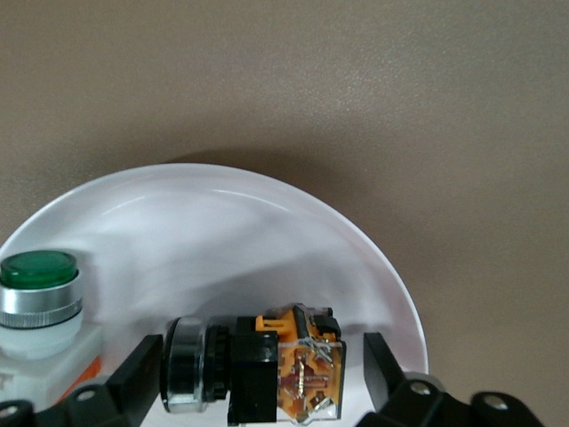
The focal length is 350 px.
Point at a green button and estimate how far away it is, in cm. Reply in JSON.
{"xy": [37, 294], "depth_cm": 12.1}
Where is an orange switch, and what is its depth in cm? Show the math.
Position in the image: (252, 370)
Edges: (163, 364), (344, 364)
Size in the image = 344 − 163 = 181 px
True size ≈ 6.8 cm
Distance = focal length × true size ÷ size in the image = 350 × 6.8 ÷ 181 = 13.1 cm
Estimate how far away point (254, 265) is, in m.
0.148
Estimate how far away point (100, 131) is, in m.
0.136
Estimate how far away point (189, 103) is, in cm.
13.4
